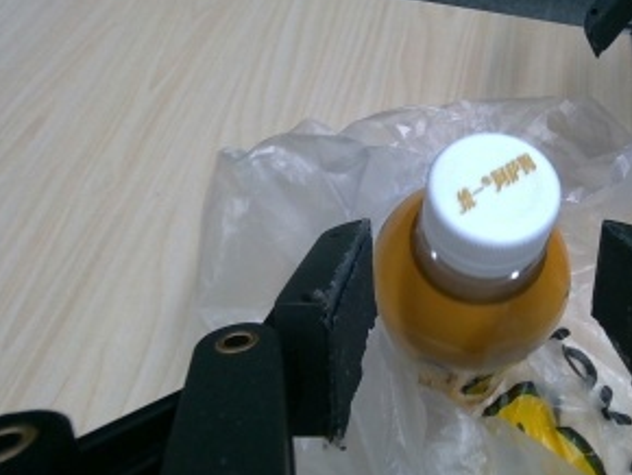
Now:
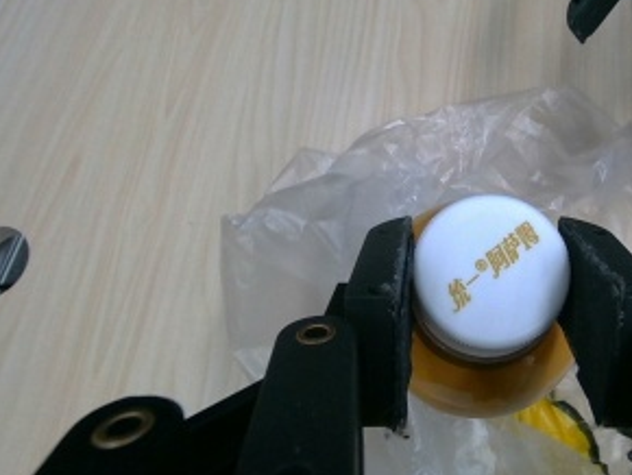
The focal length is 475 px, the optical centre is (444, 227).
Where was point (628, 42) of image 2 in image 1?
[628, 72]
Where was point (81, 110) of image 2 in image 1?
[58, 74]
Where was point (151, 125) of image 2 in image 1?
[132, 95]
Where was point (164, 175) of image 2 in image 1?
[137, 144]
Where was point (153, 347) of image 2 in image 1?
[85, 323]
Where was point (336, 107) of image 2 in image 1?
[334, 98]
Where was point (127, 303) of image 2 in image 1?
[64, 272]
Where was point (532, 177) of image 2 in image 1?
hidden
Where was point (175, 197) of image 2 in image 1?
[144, 166]
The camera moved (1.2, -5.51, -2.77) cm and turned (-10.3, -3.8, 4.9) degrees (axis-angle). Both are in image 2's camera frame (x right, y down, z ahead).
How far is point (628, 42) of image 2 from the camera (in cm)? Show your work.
Same point in image 1: (628, 72)
Lens distortion: small
Without the rotation = (628, 72) rotated by (10.3, 3.8, -4.9) degrees = (663, -55)
Disparity in y = -55 - 42 = -97 px
Pixels from centre = -55 - 227 = -282 px
Depth = (focal length · move down - pixels from centre · move ahead) / disparity = (475 · (-5.51) - (-282) · (-2.77)) / (-97) = (-2617.25 - 781.14) / (-97) = -3398.39 / (-97) = 35.0 cm
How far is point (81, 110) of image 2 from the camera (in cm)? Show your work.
Same point in image 1: (58, 74)
Lens distortion: small
Without the rotation = (58, 74) rotated by (10.3, 3.8, -4.9) degrees = (68, 18)
Disparity in y = 18 - 110 = -92 px
Pixels from centre = 18 - 227 = -209 px
Depth = (focal length · move down - pixels from centre · move ahead) / disparity = (475 · (-5.51) - (-209) · (-2.77)) / (-92) = (-2617.25 - 578.93) / (-92) = -3196.18 / (-92) = 34.7 cm
